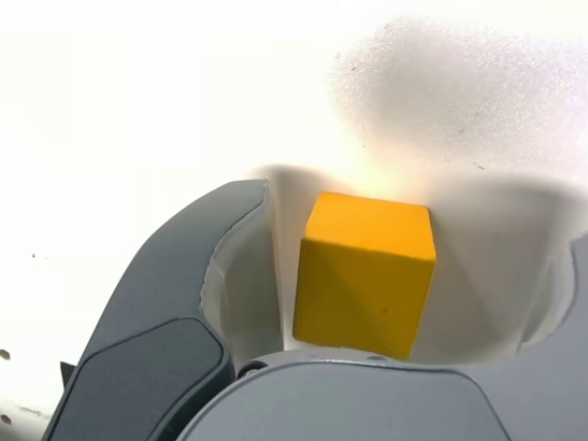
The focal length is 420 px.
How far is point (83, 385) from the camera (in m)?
0.067
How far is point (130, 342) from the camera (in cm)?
7.3
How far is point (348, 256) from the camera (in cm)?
12.8
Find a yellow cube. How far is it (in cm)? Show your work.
Location: (366, 265)
Endpoints: (299, 266), (429, 285)
Size in the image = sqrt((429 - 299)**2 + (285 - 266)**2) = 131 px
True size ~ 4.0 cm
Distance from the camera = focal length * true size / size in the image = 420 * 4.0 / 131 = 12.8 cm
